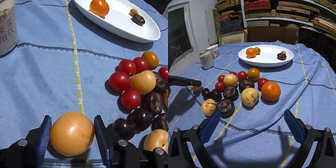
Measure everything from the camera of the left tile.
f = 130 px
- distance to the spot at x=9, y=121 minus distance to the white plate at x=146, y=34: -19 cm.
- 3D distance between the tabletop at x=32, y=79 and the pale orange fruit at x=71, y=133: 10 cm.
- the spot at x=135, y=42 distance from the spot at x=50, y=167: 30 cm.
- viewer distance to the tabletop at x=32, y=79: 16 cm.
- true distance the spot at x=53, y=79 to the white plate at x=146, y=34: 29 cm.
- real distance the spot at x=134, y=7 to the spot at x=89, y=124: 43 cm.
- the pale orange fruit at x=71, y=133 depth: 10 cm.
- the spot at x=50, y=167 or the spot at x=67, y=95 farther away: The spot at x=67, y=95.
